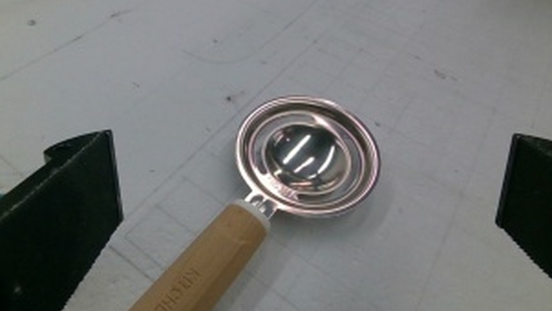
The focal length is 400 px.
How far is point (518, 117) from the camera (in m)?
0.252
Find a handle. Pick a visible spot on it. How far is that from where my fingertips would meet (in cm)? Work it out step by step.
Where the fingertips would meet: at (302, 152), depth ~ 11.4 cm
Handle: at (192, 278), depth ~ 14.5 cm
Forward = object depth - fingertip depth = 14.5 - 11.4 = 3.1 cm
Right of the fingertips ~ -3.7 cm
Down from the fingertips ~ 4.8 cm
Total distance = sqrt(forward**2 + right**2 + down**2) = sqrt(3.1**2 + (-3.7)**2 + 4.8**2) = 6.8 cm
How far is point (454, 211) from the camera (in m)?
0.199
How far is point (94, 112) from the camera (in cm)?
22.2
